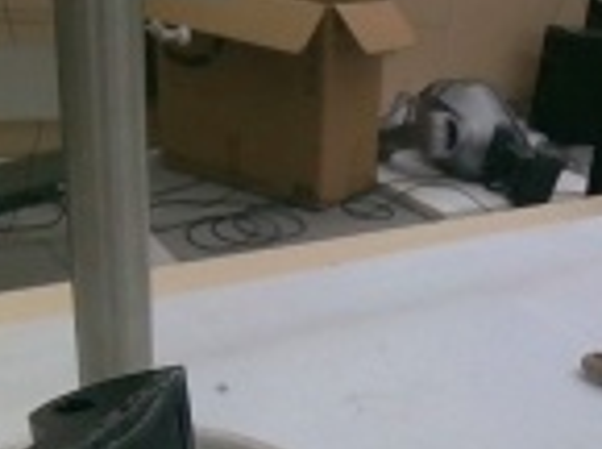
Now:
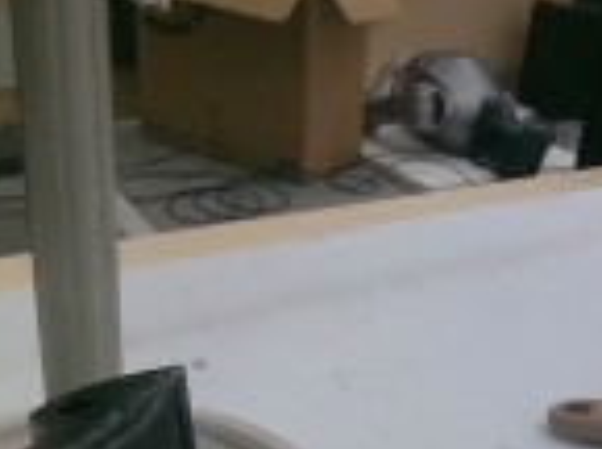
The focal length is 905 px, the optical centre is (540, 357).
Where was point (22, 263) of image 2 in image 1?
[58, 291]
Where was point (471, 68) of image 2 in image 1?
[484, 95]
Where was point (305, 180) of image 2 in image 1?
[320, 207]
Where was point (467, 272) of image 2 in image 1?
[477, 298]
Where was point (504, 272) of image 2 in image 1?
[513, 298]
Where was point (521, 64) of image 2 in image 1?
[533, 91]
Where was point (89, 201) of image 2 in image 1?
[125, 238]
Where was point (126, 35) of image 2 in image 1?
[150, 65]
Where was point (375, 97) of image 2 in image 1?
[389, 125]
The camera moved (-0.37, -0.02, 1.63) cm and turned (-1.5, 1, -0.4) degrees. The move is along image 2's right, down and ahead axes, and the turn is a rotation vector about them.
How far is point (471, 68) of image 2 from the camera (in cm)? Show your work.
Same point in image 1: (484, 95)
Lens distortion: small
Without the rotation = (484, 95) rotated by (1.5, -1, 0.4) degrees = (470, 68)
Disparity in x = 470 - 471 = -1 px, too small to triangulate
Depth by eye ≈ 271.6 cm
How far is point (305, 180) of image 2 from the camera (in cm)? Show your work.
Same point in image 1: (320, 207)
Lens distortion: small
Without the rotation = (320, 207) rotated by (1.5, -1, 0.4) degrees = (303, 180)
Disparity in x = 303 - 305 = -2 px, too small to triangulate
Depth by eye ≈ 238.8 cm
